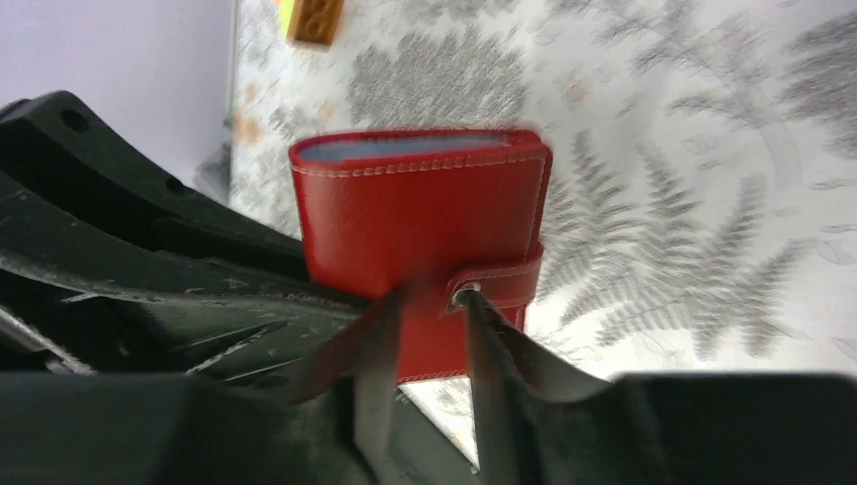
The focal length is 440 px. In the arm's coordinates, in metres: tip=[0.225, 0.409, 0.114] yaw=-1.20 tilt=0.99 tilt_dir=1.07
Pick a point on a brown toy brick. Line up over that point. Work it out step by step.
Brown toy brick: at (313, 22)
Where the gripper would land: (430, 301)
Offset right in the picture: about -0.196 m
Offset up in the picture: about 0.148 m
Picture right, in the arm's axes = (cos(yaw), sin(yaw)) = (cos(-1.20), sin(-1.20)) = (0.362, -0.932)
Picture up, in the arm's axes = (-sin(yaw), cos(yaw)) = (0.932, 0.362)
Move = offset right * picture right + offset up * picture up = -0.196 * (0.362, -0.932) + 0.148 * (0.932, 0.362) = (0.067, 0.236) m
Target = tip + move = (0.225, 0.409) + (0.067, 0.236) = (0.292, 0.645) m
Length of the move = sqrt(0.067^2 + 0.236^2) = 0.245 m
Already lined up (within 0.02 m)? 0.245 >= 0.02, so no
